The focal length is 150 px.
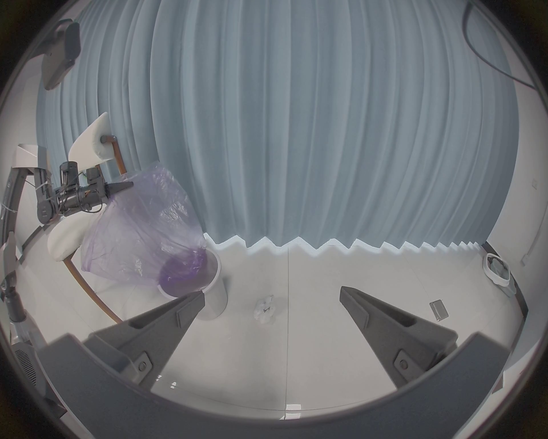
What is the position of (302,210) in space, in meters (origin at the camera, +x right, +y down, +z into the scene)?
(0.151, -0.049, 0.749)

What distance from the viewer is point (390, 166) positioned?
523 mm

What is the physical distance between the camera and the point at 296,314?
0.525m

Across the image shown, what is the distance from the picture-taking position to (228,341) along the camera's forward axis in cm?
43.1

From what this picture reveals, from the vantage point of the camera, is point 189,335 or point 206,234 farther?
point 206,234

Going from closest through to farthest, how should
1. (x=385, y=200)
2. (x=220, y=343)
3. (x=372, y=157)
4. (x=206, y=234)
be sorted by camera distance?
(x=220, y=343), (x=372, y=157), (x=385, y=200), (x=206, y=234)

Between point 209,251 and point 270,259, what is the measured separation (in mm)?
351

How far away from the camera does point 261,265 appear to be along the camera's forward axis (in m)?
0.733

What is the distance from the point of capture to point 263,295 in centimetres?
60.0

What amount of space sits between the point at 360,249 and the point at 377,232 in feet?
0.458

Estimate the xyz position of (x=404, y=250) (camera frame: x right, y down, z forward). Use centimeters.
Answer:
(83.3, 19.3, 73.4)

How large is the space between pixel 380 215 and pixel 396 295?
1.333 feet

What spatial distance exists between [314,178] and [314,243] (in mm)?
359

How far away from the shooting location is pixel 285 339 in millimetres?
442

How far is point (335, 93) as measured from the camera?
0.410 meters

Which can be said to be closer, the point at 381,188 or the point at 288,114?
the point at 288,114

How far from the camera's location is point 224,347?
410 mm

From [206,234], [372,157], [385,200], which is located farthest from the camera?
[206,234]

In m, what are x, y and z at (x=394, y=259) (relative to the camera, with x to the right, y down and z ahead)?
(0.707, 0.230, 0.693)

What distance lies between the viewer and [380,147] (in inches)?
19.09

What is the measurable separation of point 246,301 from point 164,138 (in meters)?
0.811

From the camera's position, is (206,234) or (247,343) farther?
(206,234)

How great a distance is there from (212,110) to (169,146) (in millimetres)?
262
